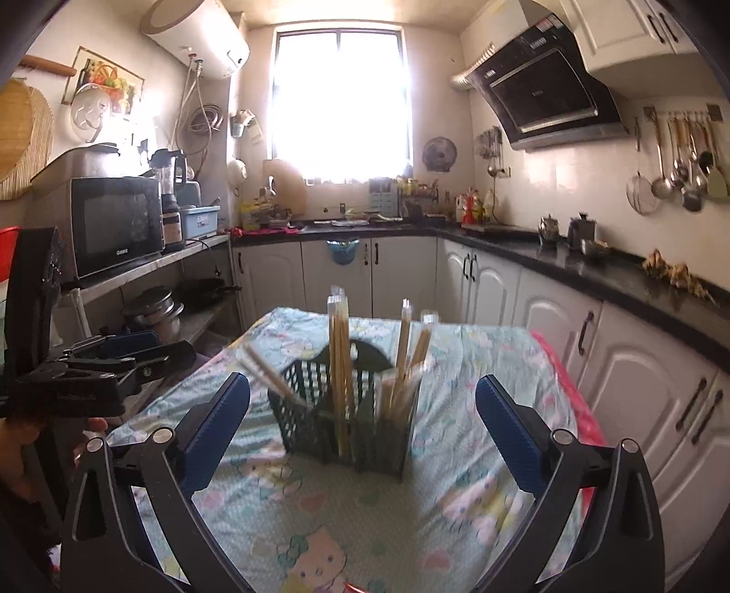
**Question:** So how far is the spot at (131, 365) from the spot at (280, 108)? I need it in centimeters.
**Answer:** The segment joining the spot at (131, 365) and the spot at (280, 108) has a length of 240cm.

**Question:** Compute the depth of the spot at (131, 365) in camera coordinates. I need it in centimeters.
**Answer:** Relative to the camera, the spot at (131, 365) sits at a depth of 11cm.

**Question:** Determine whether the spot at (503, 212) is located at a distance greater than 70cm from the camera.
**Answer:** yes

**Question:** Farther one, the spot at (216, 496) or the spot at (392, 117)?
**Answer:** Of the spot at (216, 496) and the spot at (392, 117), the more remote from the camera is the spot at (392, 117).

